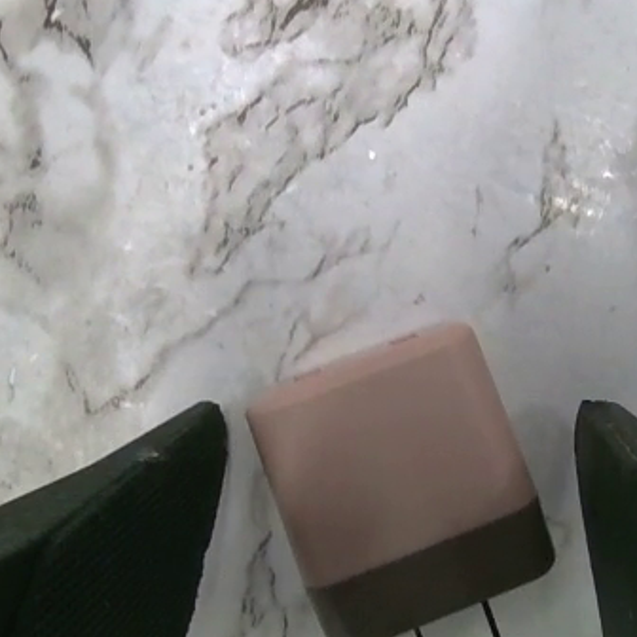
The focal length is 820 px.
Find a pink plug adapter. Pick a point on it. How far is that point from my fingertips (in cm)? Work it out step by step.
Where the fingertips would meet: pixel (399, 420), depth ≈ 14.9 cm
Pink plug adapter: pixel (383, 438), depth ≈ 13.9 cm
Forward = object depth − fingertip depth = 13.9 − 14.9 = -1.0 cm
Right of the fingertips ≈ -0.2 cm
Down from the fingertips ≈ 0.2 cm
Total distance = √(forward² + right² + down²) = √((-1.0)² + (-0.2)² + 0.2²) = 1.0 cm
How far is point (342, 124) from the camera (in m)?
0.154
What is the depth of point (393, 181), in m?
0.156
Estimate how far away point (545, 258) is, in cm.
16.1
